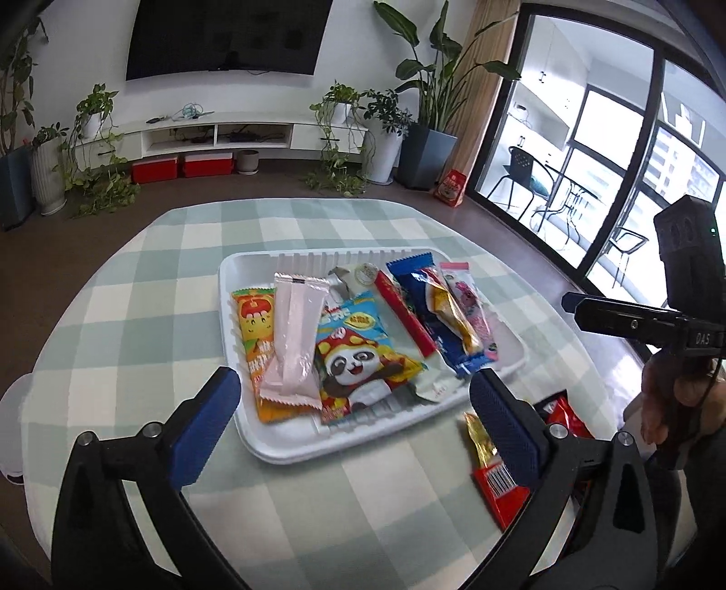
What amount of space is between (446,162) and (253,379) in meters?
2.521

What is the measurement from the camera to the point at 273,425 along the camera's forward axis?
6.85 inches

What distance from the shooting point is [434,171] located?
2.119 meters

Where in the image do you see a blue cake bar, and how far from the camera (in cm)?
(432, 316), 25.0 cm

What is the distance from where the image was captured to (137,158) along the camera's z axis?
3.907ft

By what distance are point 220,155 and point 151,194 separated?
52.7 centimetres

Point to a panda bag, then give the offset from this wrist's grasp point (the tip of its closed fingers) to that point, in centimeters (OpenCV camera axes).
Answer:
[359, 359], offset (0.4, 1.4, 6.5)

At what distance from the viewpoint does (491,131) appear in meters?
2.097

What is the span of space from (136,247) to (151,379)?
0.655 feet

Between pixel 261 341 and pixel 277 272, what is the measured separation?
0.321ft

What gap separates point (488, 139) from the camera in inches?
84.88

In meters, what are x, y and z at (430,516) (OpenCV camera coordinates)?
(0.054, 0.160, 0.146)

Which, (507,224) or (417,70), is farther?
(507,224)

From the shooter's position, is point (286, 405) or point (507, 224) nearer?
point (286, 405)

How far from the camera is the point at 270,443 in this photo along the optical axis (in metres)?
0.153

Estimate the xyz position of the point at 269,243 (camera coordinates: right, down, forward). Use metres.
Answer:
(-0.108, -0.060, 0.341)

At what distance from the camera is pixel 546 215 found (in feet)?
8.002

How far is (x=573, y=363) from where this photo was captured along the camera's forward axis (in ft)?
0.982

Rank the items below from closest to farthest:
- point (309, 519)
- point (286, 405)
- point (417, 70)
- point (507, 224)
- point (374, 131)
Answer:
point (309, 519), point (286, 405), point (417, 70), point (374, 131), point (507, 224)

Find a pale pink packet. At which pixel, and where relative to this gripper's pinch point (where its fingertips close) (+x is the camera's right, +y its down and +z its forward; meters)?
[295, 336], offset (-0.043, -0.002, 0.069)

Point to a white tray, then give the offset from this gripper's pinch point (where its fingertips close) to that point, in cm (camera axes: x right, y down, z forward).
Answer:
[254, 436], offset (-5.9, 5.1, 1.2)
